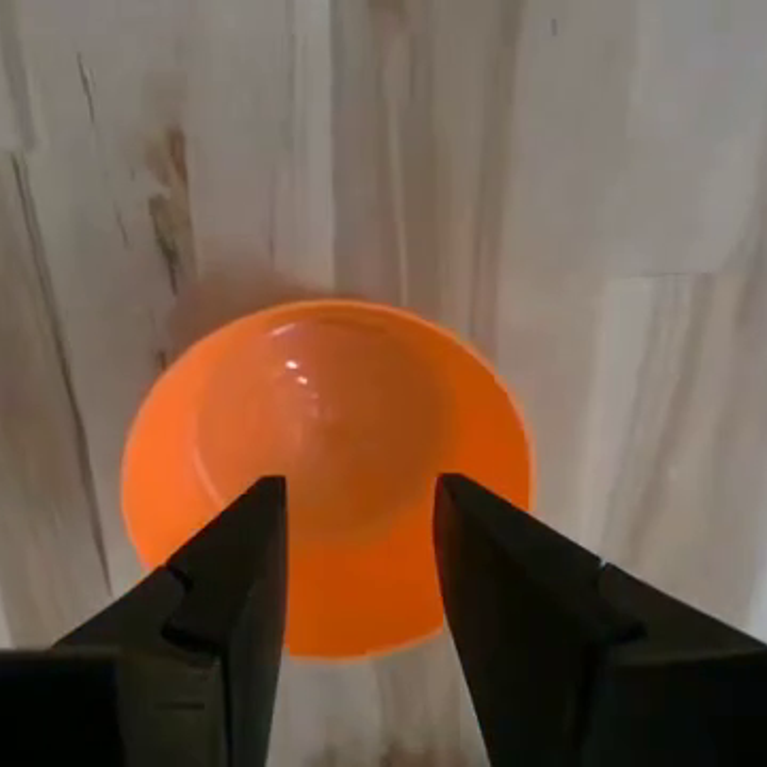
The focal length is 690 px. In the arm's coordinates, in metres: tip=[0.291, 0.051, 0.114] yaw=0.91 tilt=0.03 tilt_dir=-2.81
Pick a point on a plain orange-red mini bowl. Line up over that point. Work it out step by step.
Plain orange-red mini bowl: pixel (329, 393)
Going straight down, the gripper lands at: (346, 322)
Error right in the image ≈ -0.005 m
Error up in the image ≈ -0.026 m
Image right, in the arm's axes = (cos(yaw), sin(yaw)) = (cos(0.91), sin(0.91)) = (0.614, 0.790)
Image up, in the arm's axes = (-sin(yaw), cos(yaw)) = (-0.790, 0.614)
Move = error right × image right + error up × image up = -0.005 × (0.614, 0.790) + (-0.026) × (-0.790, 0.614) = (0.017, -0.020) m
Target = tip + move = (0.291, 0.051) + (0.017, -0.020) = (0.308, 0.031) m
Length of the move = √(0.017² + (-0.020)²) = 0.026 m
Lined up already (within 0.02 m)? 0.026 ≥ 0.02, so no
